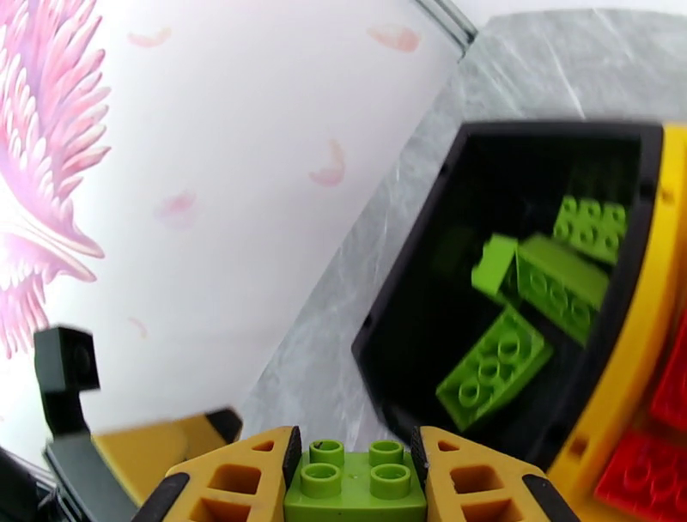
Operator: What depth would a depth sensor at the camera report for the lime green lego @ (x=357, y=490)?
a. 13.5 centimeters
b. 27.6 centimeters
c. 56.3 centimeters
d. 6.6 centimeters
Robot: d
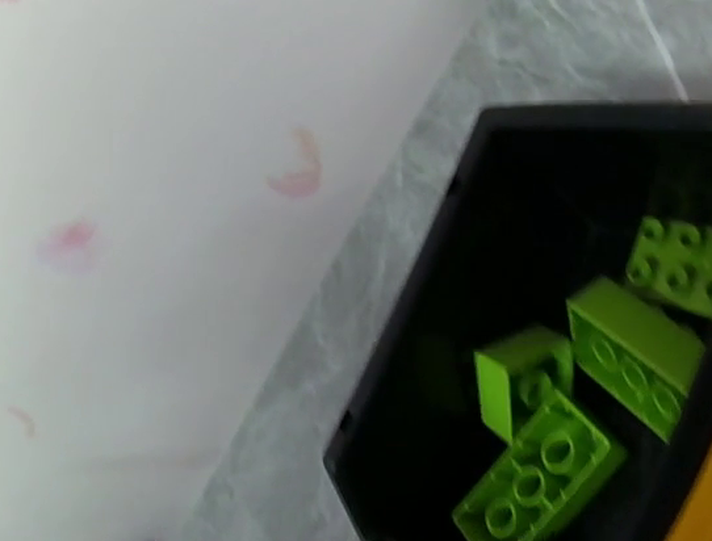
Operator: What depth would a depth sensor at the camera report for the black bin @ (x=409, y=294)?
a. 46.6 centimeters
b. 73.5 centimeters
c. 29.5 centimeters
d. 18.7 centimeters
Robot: d
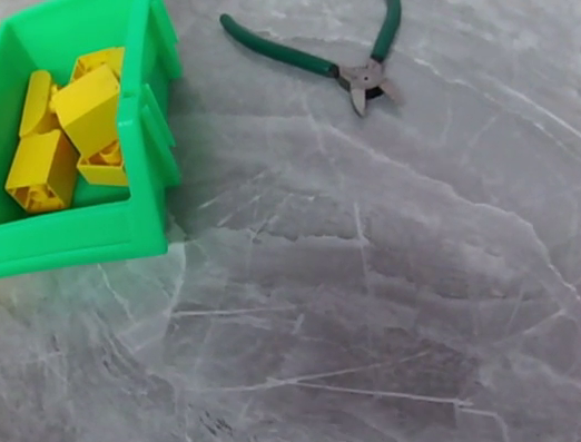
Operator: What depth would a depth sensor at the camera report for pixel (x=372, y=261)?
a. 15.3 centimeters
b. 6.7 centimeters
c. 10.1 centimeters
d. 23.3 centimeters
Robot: d
